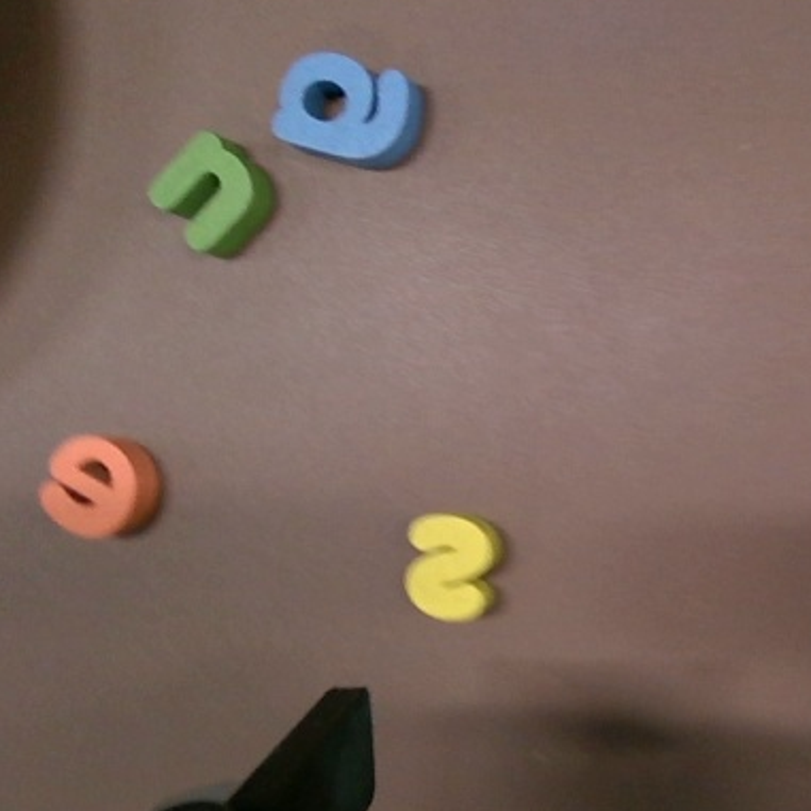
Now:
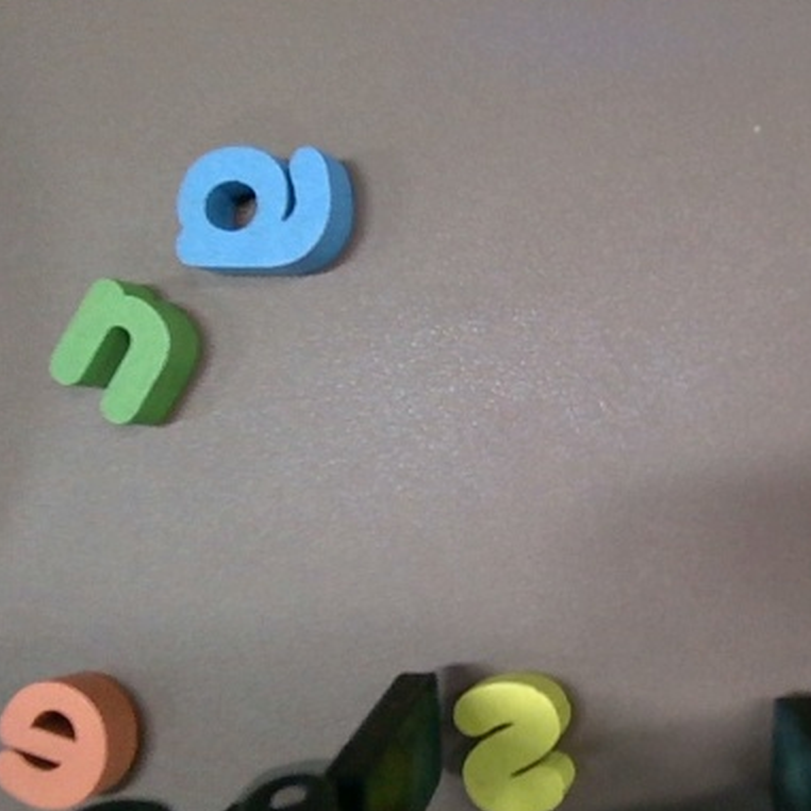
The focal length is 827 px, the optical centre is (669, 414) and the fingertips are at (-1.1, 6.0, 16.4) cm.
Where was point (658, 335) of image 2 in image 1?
[632, 285]
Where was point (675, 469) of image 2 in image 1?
[621, 389]
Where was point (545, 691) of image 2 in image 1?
[484, 531]
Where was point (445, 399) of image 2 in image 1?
[458, 293]
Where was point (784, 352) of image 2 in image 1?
[725, 322]
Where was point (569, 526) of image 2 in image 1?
[531, 414]
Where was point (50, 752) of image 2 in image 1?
[88, 492]
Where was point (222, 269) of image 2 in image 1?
[305, 148]
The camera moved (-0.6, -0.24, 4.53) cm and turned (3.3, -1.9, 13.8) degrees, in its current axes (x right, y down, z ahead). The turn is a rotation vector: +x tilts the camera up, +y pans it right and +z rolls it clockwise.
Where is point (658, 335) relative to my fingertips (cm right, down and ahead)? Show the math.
Same point in image 1: (632, 285)
Lens distortion: small, but the parallax is too slight for a reliable depth
Depth ≈ 15.4 cm
Right of the camera = (x - centre x) · depth / focal length = (658 - 669) · 15.4 / 827 = -0.2 cm
Down from the camera = (y - centre y) · depth / focal length = (335 - 414) · 15.4 / 827 = -1.5 cm
From the fingertips = (right, down, depth) - fingertips = (-0.2, -1.5, 15.4) - (-1.1, 6.0, 16.4) = (0.9, -7.5, -1.0) cm
Between the fingers? no
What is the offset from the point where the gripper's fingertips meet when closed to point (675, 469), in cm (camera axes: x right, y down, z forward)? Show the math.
Same point in image 1: (621, 389)
Lens distortion: small
Corrected for the turn = (621, 389) rotated by (-3.3, 1.9, -13.8) degrees = (649, 445)
Shift in x = 649 - 675 = -26 px
Pixels from centre = 649 - 669 = -20 px
Depth = (focal length · move right - pixels from centre · move ahead) / shift = (827 · (-0.6) - (-20) · 4.53) / (-26) = (-496.2 - (-90.6)) / (-26) = -405.6 / (-26) = 15.6 cm
Right of the camera = (x - centre x) · depth / focal length = (675 - 669) · 15.6 / 827 = 0.1 cm
Down from the camera = (y - centre y) · depth / focal length = (469 - 414) · 15.6 / 827 = 1.0 cm
From the fingertips = (right, down, depth) - fingertips = (0.1, 1.0, 15.6) - (-1.1, 6.0, 16.4) = (1.2, -5.0, -0.8) cm
Between the fingers? no
